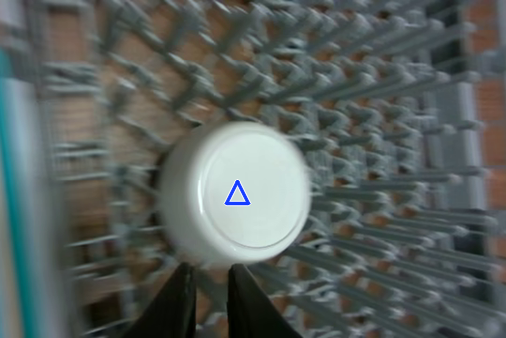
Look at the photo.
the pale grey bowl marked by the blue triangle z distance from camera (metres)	0.203
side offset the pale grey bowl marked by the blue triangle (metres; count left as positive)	-0.017
